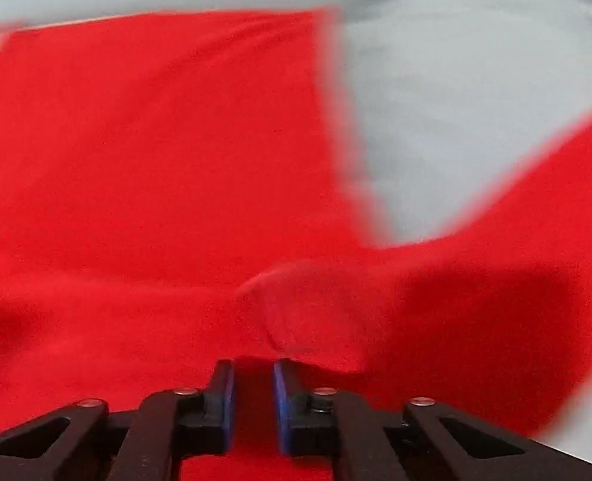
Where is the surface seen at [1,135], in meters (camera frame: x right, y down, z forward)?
(-0.240, -0.093, 0.299)

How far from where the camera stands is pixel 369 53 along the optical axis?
455 mm

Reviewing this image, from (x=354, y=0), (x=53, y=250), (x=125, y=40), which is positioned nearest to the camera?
(x=53, y=250)

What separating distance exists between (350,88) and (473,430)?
377 millimetres

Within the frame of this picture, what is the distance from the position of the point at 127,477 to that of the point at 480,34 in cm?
45.9

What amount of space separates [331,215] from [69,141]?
203 mm

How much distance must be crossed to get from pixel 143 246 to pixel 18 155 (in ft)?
0.487

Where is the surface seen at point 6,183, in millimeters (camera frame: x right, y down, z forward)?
(-203, -45, 262)

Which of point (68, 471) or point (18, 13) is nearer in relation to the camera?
point (68, 471)

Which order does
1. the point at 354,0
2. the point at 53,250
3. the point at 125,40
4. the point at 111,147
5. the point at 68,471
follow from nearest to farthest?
the point at 68,471, the point at 53,250, the point at 111,147, the point at 125,40, the point at 354,0

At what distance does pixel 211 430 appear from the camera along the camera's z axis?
8.3 cm

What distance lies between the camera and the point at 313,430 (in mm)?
85

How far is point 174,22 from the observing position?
44.6cm

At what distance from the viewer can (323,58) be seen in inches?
16.55

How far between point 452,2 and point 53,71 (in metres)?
0.432

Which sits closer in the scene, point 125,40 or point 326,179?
point 326,179

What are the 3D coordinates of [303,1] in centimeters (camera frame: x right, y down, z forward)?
(1.5, -31.5, 52.1)

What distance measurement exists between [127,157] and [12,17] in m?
0.449

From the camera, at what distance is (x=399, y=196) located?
1.031 ft

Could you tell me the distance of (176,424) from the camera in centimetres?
7.9

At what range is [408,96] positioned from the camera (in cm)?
38.0

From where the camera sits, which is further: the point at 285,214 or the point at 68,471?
the point at 285,214

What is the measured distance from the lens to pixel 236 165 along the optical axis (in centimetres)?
29.7
